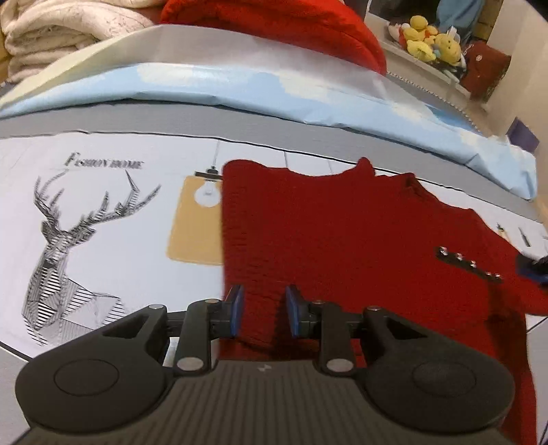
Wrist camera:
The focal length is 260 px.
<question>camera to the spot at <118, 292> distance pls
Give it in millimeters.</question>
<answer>193 mm.</answer>
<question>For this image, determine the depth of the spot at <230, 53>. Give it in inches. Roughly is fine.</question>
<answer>18 in.</answer>
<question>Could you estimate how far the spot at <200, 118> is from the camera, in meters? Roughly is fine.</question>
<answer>0.38 m.</answer>
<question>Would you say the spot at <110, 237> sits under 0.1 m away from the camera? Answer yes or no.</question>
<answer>No.</answer>
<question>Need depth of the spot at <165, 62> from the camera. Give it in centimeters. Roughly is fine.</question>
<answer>42 cm.</answer>
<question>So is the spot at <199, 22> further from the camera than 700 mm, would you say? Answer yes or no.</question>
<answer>No.</answer>
